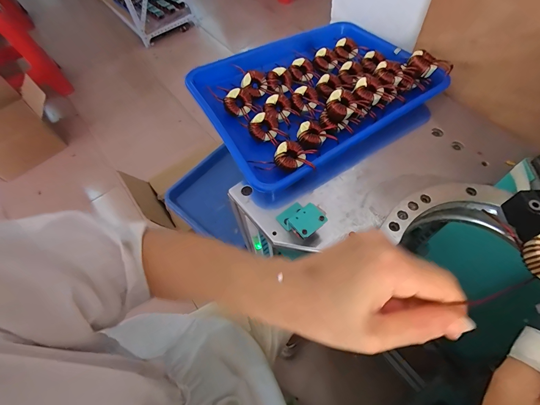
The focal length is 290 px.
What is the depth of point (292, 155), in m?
0.355
